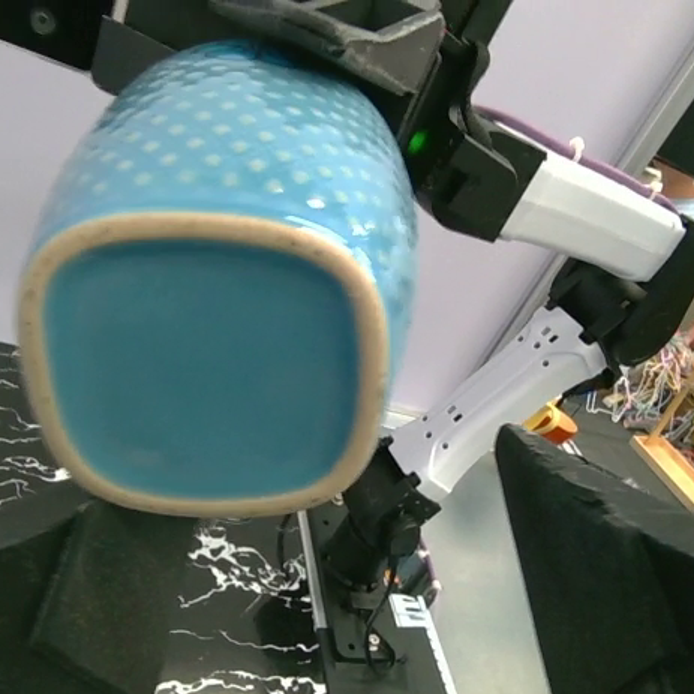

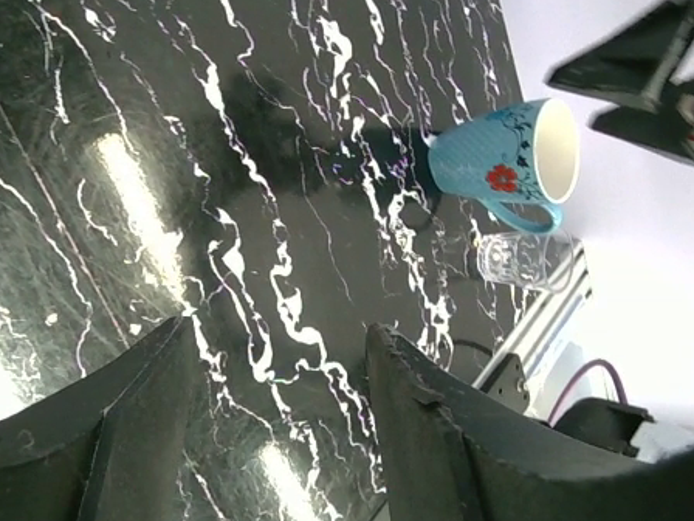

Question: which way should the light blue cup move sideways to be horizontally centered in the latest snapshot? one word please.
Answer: left

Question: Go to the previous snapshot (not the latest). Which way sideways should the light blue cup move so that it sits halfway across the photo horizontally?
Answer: right

